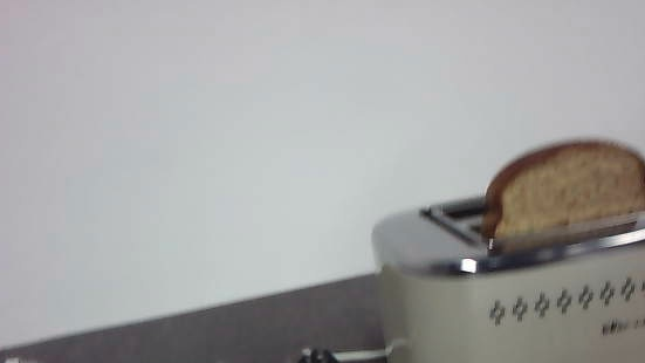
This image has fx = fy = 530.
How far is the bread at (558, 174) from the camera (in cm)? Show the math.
True size ≈ 4.8 cm
Edges: (553, 146), (569, 223)
Apparent size = √((569 − 553)² + (223 − 146)²) = 79 px
Distance from the camera = focal length × true size ÷ apparent size = 530 × 4.8 ÷ 79 = 32.2 cm
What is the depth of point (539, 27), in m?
0.744
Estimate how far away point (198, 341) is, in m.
0.669
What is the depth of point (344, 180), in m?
0.757
